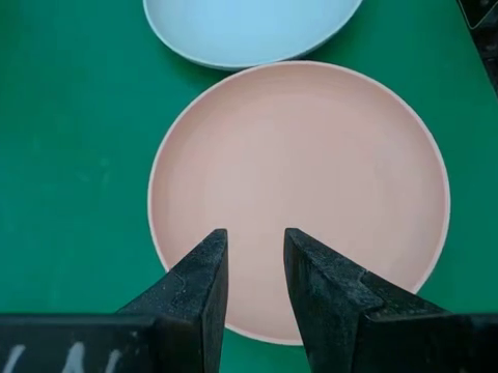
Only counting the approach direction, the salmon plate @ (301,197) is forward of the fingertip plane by 13.4 centimetres.
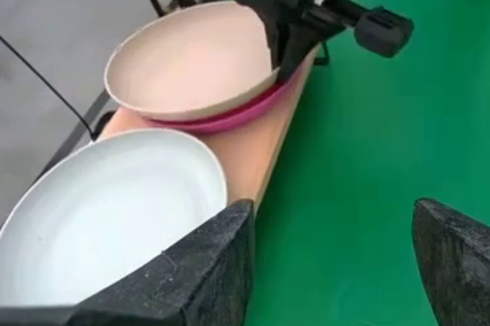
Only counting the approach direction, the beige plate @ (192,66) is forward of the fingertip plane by 37.8 centimetres.
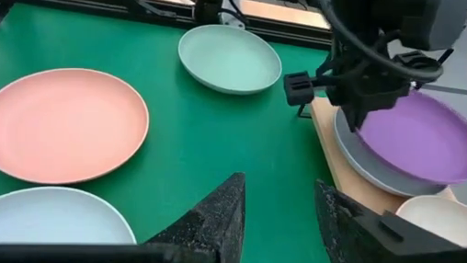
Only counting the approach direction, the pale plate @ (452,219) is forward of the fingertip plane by 20.6 centimetres.
